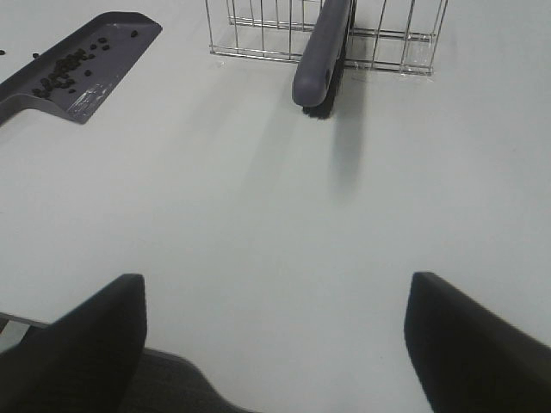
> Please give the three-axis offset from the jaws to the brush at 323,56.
right by 1.9 inches; up by 1.9 inches; forward by 11.4 inches
